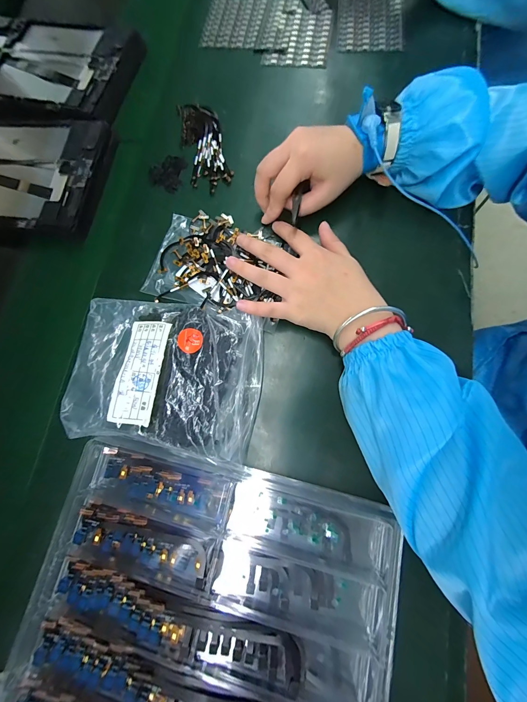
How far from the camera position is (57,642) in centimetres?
21.9

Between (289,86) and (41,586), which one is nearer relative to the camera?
(41,586)

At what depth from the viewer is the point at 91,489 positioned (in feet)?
0.81

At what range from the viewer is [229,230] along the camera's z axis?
0.31m

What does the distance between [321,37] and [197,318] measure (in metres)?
0.41

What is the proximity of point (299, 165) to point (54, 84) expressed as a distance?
37.4 centimetres

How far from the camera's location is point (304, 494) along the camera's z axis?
0.789 feet

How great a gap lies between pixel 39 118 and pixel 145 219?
0.20 meters

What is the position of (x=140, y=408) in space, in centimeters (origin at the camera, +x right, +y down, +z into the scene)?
(-10.9, 5.1, 25.1)

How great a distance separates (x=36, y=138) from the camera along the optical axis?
0.34 metres

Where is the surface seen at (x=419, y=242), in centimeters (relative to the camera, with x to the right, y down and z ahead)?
(16.3, -11.3, 29.6)

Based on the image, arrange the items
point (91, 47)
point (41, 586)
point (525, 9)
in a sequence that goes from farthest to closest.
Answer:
1. point (91, 47)
2. point (525, 9)
3. point (41, 586)

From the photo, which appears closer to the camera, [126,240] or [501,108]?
[501,108]

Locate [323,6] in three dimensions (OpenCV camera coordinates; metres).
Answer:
(0.080, -0.461, 0.373)

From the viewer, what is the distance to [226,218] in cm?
31.2

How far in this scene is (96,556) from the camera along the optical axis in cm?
23.2

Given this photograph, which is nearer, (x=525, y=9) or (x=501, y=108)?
(x=501, y=108)

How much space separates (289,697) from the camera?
20.2 cm

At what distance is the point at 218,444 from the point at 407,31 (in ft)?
1.80

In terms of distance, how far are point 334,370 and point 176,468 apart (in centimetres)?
17.0

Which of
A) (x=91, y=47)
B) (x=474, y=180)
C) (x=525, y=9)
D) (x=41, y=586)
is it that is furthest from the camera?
(x=91, y=47)

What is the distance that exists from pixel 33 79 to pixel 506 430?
0.66m

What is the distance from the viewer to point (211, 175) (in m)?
0.33
